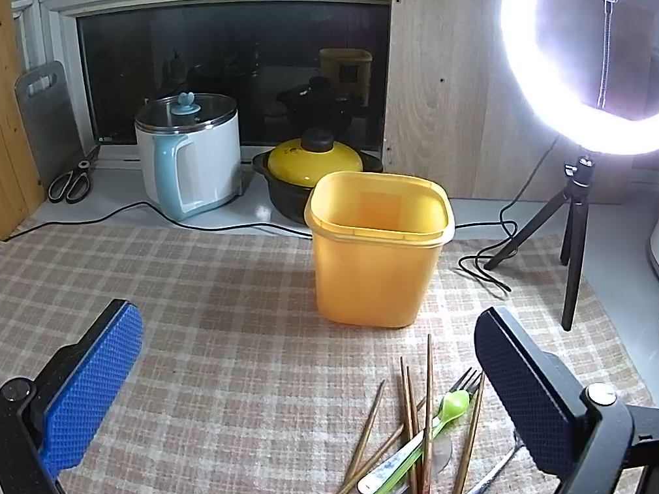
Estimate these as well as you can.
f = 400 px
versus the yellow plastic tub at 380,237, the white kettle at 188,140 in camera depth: farther
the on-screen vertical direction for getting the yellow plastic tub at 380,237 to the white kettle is up
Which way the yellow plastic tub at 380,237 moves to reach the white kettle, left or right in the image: left.
